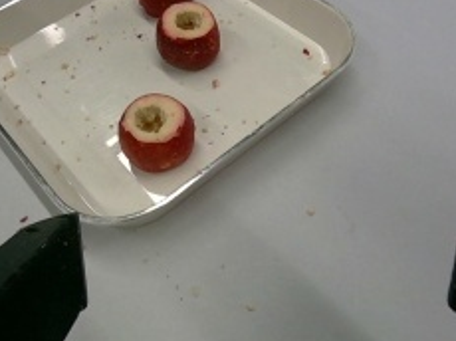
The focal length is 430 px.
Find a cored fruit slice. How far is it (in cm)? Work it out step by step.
Pixel: (155, 127)
Edges: (157, 94), (157, 171)
Apparent span = 171 - 94 = 77 px
Physical span ~ 3.2 cm
Depth = focal length * physical span / apparent span = 430 * 3.2 / 77 = 17.9 cm
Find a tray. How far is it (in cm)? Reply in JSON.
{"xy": [56, 60], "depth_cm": 21.8}
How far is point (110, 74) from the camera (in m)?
0.210
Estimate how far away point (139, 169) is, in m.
0.181
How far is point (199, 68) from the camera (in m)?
0.203
